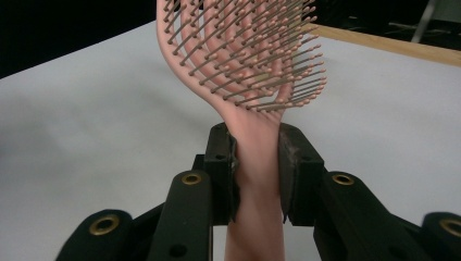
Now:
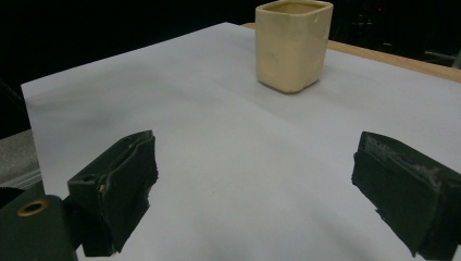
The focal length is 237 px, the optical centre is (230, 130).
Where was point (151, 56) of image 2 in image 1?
[106, 53]
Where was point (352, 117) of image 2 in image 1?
[333, 111]
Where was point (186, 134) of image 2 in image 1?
[153, 149]
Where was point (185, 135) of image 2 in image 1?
[151, 150]
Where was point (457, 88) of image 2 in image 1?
[432, 69]
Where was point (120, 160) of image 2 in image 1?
on the gripper
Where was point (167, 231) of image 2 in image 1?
out of view
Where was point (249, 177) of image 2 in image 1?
hidden
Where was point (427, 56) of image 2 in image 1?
[391, 27]
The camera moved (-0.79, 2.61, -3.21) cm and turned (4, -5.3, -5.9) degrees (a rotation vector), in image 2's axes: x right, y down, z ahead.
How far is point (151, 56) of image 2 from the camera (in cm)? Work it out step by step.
Match in image 1: (106, 53)
Lens distortion: small
Without the rotation = (106, 53) rotated by (-4, 5.3, 5.9) degrees = (142, 63)
Shift in x = 142 − 151 = -9 px, too small to triangulate
Depth by eye ≈ 50.7 cm
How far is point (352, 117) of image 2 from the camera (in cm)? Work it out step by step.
Match in image 1: (333, 111)
Lens distortion: small
Without the rotation = (333, 111) rotated by (-4, 5.3, 5.9) degrees = (361, 139)
Shift in y = 139 − 117 = 22 px
Pixels from centre = 139 − 130 = 9 px
Depth = (focal length × move down − pixels from centre × move ahead) ÷ shift = (237 × 2.61 − 9 × (-3.21)) ÷ 22 = (618.57 − (-28.89)) ÷ 22 = 647.46 ÷ 22 = 29.4 cm
